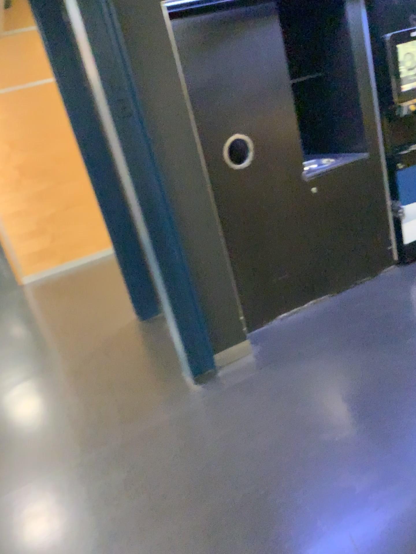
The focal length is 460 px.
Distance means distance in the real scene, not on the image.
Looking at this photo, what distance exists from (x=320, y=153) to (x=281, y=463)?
7.13 feet

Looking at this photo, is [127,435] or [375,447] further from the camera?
[127,435]

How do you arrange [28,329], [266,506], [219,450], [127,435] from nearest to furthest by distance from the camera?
[266,506]
[219,450]
[127,435]
[28,329]

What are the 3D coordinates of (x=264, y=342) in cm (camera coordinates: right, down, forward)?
(34, 42, 278)

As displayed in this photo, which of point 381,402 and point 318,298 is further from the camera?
point 318,298

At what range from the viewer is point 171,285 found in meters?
2.45

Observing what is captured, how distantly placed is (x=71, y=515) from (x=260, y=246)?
5.70ft

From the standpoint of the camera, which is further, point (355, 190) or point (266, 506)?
point (355, 190)

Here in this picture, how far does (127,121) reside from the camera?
7.11ft

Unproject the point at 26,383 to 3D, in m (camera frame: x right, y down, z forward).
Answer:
(-1.20, 0.75, 3.09)

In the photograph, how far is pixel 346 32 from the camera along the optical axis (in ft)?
9.15

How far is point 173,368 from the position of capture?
2.80 m

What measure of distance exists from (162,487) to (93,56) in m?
1.89

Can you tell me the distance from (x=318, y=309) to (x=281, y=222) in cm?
61

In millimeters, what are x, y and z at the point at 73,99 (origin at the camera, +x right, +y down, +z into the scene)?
(-880, -1133, 3070)

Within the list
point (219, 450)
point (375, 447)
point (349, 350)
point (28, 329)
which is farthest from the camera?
point (28, 329)

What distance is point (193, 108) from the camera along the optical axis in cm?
249

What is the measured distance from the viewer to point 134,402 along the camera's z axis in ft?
8.35

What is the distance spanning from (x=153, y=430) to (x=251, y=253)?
1.19 metres

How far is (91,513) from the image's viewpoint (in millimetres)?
1877

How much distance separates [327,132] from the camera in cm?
327

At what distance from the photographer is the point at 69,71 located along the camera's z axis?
2965mm

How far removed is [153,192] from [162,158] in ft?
0.57
